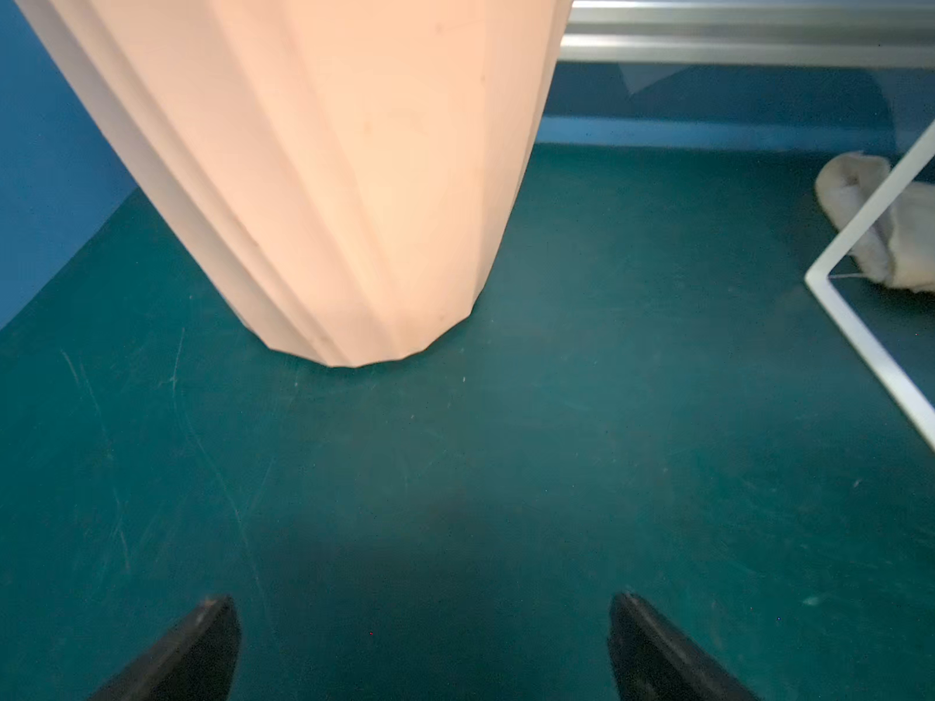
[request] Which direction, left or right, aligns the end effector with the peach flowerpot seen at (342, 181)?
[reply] Left
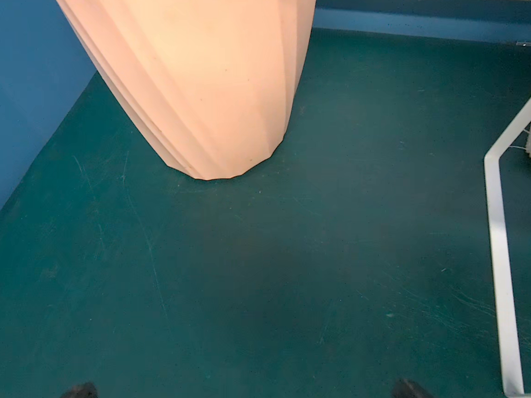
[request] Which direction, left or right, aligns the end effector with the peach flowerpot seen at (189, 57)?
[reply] Left
